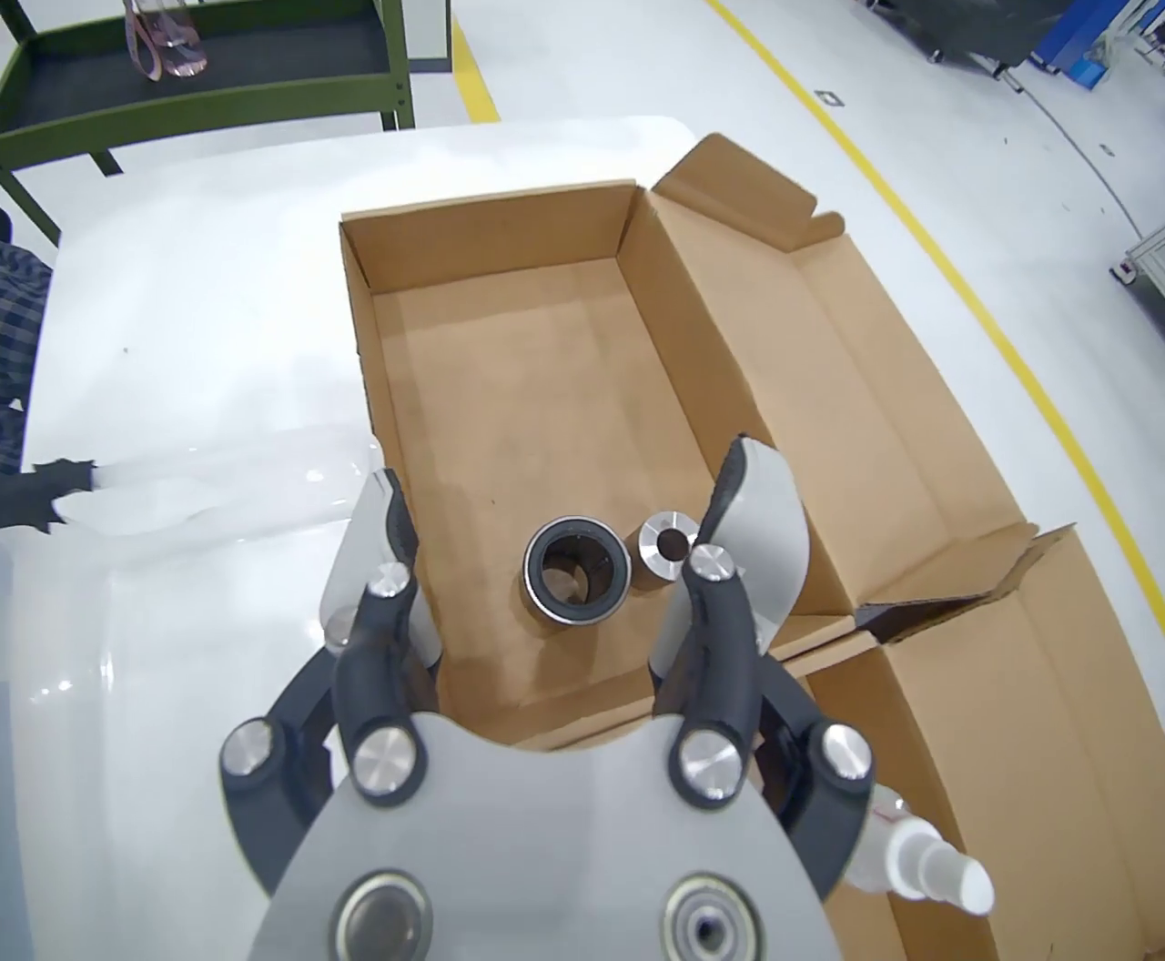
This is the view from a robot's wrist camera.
To shift the view from the white bottle at (899,852) toward the black cylindrical bearing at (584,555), should the camera pan left or right?
left
If depth keying removed only the more distant of the black cylindrical bearing and the white bottle at (899,852), would the white bottle at (899,852) stay in the picture?
yes
Which way should the wrist shift in the image, right or left, to go from hovering above the black cylindrical bearing to hovering above the white bottle at (899,852)?
right
In a Cartesian frame with y pointing up over the image, would subtracting the y of the white bottle at (899,852) from the y of the black cylindrical bearing give a positive or negative number?
positive
